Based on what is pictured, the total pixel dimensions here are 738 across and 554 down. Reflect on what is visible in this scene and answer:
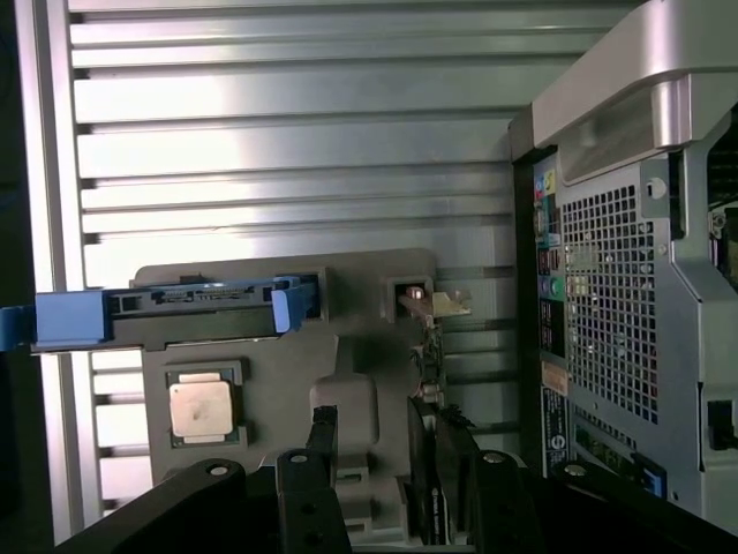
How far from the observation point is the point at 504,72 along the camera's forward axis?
33.5cm

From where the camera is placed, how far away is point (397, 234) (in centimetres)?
33.9

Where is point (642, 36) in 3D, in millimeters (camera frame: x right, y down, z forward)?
(109, -98, 178)

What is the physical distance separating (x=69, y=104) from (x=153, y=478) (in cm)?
27.9

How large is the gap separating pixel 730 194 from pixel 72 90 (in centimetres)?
48.4

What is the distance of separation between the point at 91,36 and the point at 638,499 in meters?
0.416

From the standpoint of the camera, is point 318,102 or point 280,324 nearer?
point 280,324

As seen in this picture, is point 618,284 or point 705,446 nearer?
point 705,446

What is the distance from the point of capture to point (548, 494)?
95 mm

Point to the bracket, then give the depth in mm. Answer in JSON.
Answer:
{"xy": [435, 304], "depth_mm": 214}

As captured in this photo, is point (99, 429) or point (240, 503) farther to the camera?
point (99, 429)

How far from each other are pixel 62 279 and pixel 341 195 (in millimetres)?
215

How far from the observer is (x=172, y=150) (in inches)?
13.03

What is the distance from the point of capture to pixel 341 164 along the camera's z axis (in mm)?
335

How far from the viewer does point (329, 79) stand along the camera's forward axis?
13.08 inches

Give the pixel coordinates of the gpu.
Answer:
(423,466)

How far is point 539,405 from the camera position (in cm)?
32.9

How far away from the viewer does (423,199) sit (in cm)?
33.8

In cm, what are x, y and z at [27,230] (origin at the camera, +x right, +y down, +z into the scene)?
(-25.0, -3.8, 32.9)
